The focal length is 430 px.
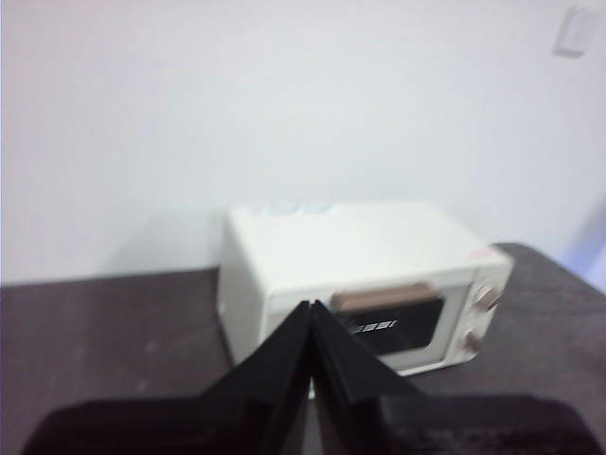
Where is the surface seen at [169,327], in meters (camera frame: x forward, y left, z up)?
(0.685, 0.223, -0.158)

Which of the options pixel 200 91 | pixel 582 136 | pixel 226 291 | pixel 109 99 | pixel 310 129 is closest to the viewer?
pixel 226 291

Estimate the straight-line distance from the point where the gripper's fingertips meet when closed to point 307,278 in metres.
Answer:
0.362

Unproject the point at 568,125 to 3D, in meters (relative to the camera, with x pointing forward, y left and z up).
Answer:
(1.040, -0.622, 0.247)

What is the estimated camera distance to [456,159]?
964 millimetres

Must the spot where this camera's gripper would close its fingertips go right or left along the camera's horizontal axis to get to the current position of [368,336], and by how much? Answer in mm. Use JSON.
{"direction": "right", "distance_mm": 75}

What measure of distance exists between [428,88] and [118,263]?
0.677 m

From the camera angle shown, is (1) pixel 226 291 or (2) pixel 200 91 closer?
(1) pixel 226 291

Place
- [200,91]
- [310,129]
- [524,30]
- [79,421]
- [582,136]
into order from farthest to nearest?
[582,136]
[524,30]
[310,129]
[200,91]
[79,421]

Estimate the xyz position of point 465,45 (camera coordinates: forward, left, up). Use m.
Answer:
(0.832, -0.299, 0.351)

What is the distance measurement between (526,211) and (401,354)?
725 mm

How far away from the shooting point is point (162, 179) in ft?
2.440

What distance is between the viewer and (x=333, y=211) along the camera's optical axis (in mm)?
652

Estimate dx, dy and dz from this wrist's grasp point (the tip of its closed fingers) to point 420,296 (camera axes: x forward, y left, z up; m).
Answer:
(0.389, -0.131, -0.051)

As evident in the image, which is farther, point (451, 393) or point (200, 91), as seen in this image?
point (200, 91)

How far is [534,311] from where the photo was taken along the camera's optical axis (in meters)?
0.872

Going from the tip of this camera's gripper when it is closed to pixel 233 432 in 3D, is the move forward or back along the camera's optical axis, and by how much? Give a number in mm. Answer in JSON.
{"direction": "back", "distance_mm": 71}

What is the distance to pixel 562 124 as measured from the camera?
3.384 ft

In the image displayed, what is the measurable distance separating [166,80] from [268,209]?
0.263 m

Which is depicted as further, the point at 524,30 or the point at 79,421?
the point at 524,30

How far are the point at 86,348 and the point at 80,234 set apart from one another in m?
0.212

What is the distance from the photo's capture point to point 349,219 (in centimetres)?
63.6

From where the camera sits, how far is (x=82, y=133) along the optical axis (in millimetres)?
663

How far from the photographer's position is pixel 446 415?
54mm

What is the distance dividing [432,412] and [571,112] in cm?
117.7

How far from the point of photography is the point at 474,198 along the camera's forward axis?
3.432 ft

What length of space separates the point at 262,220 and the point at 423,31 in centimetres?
47.9
